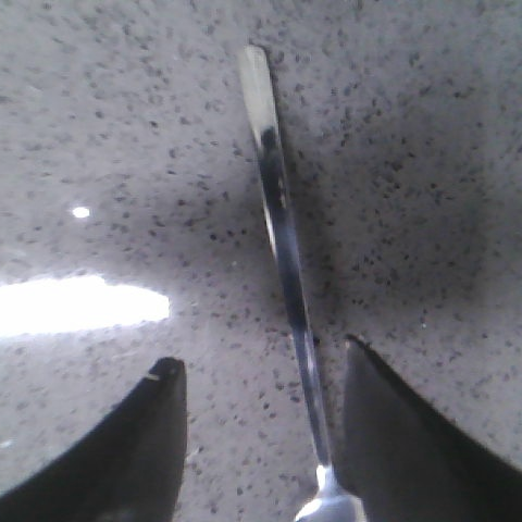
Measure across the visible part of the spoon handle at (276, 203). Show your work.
Physical size: about 13.6 cm
Opposite edges: (250, 45), (319, 464)
Size in pixels = sqrt((319 - 250)^2 + (464 - 45)^2) = 425 px
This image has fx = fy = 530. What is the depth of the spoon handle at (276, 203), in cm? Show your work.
Distance from the camera = focal length * physical size / size in pixels = 530 * 13.6 / 425 = 17.0 cm
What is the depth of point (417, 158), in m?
0.165
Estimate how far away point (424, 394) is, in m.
0.179
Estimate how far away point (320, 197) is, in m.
0.166
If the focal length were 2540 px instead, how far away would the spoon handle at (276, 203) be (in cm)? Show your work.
Distance from the camera = focal length * physical size / size in pixels = 2540 * 13.6 / 425 = 81.3 cm
